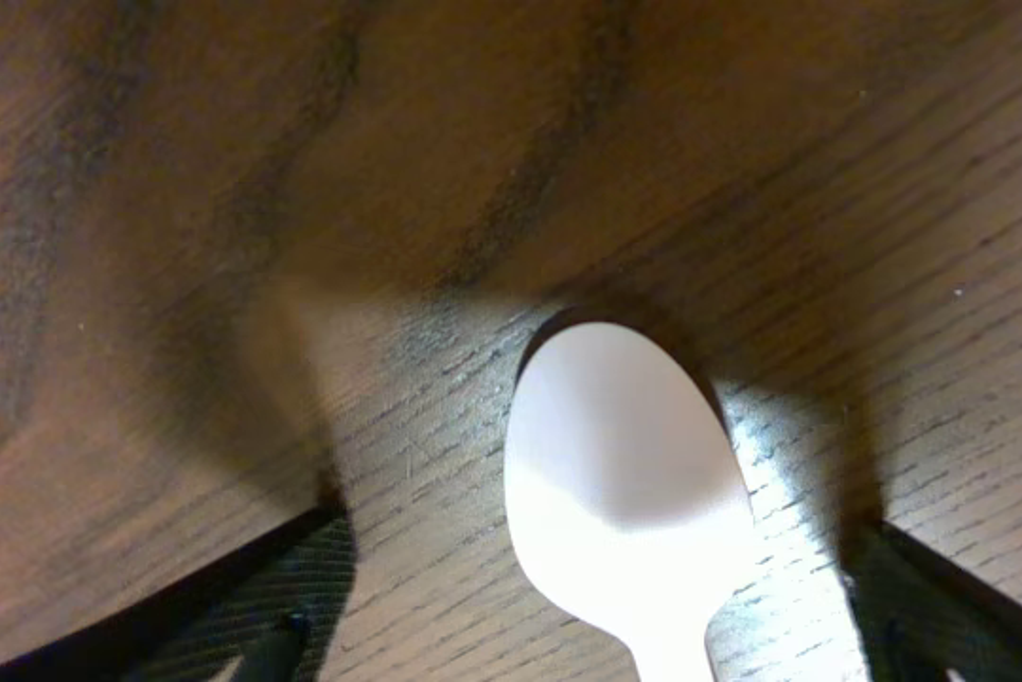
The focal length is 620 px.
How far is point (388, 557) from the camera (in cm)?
9.8
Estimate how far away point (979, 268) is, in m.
0.074
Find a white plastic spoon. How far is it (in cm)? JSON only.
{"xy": [629, 514], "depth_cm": 8.8}
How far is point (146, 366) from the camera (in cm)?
8.3
